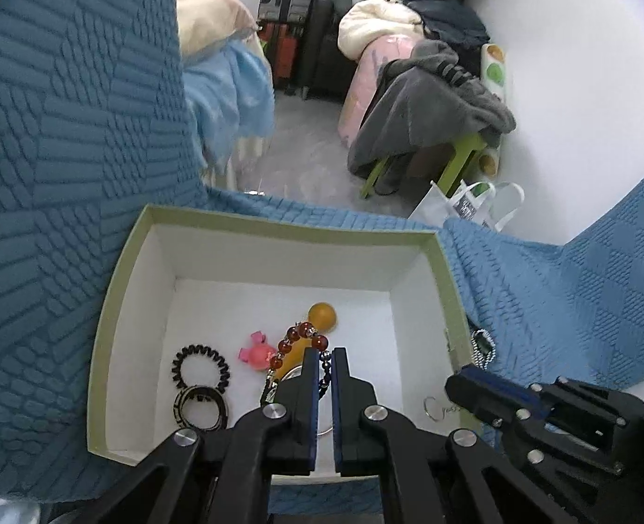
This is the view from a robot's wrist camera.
Query: How far from the camera would you say the spot at pixel column 371, row 208 is?
Result: 1.010 meters.
Query: Along the viewing direction, how far away is the spot at pixel column 527, row 391?
Result: 0.109 meters.
Query: What distance separates the spot at pixel column 158, row 362 from the camera?
Result: 0.212 meters.
Query: Is it the case that the spot at pixel column 307, row 309 lies farther from the camera than the spot at pixel column 340, row 398? Answer yes or no.
Result: Yes.
Query: Depth estimate for the spot at pixel column 327, row 452, please.
Result: 0.205 meters.
Query: how far is the spot at pixel column 327, row 452 from the spot at pixel column 340, row 398 in real life
Result: 0.167 meters.
